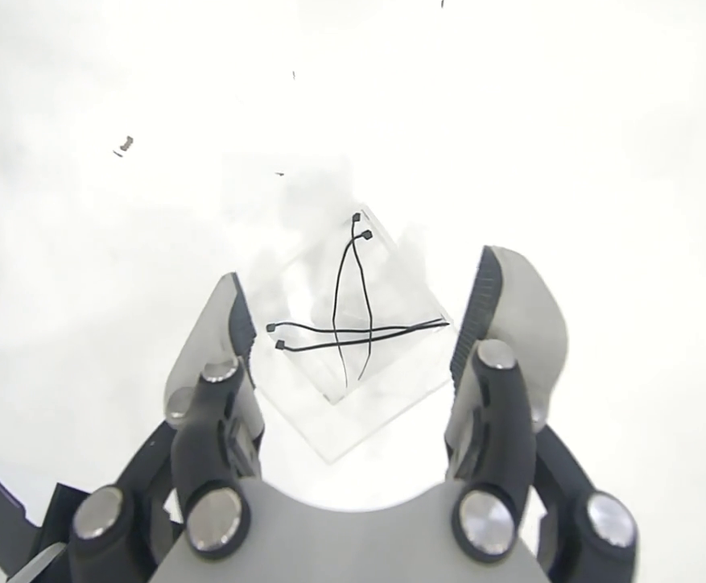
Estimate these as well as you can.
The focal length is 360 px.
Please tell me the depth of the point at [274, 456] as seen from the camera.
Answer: The camera is separated from the point at [274, 456] by 0.23 m.
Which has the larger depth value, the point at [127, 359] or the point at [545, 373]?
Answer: Of the two, the point at [127, 359] and the point at [545, 373], the farther is the point at [127, 359].
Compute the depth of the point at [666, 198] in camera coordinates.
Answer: The range from the camera to the point at [666, 198] is 0.19 m.
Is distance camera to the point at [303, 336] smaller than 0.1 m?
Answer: Nope.
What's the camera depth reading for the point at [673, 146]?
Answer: The distance from the camera to the point at [673, 146] is 0.18 m.
